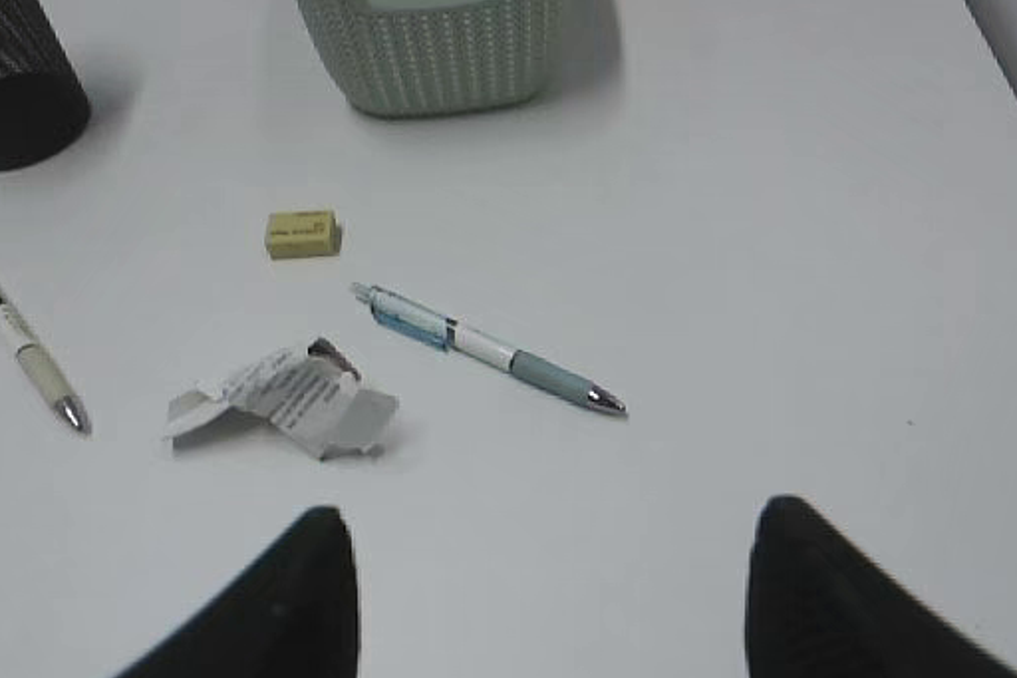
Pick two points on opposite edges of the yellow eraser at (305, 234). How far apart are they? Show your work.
Real size ~ 3.4 cm
Edges: (266, 237), (336, 232)
Size in the image = sqrt((336 - 266)**2 + (237 - 232)**2) = 70 px
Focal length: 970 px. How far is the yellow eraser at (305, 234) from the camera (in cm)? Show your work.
Distance = focal length * real size / size in the image = 970 * 3.4 / 70 = 47.1 cm
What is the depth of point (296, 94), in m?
0.564
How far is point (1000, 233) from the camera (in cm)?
47.8
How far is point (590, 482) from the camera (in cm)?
40.2
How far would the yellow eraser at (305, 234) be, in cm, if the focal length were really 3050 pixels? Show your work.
Distance = focal length * real size / size in the image = 3050 * 3.4 / 70 = 148.1 cm
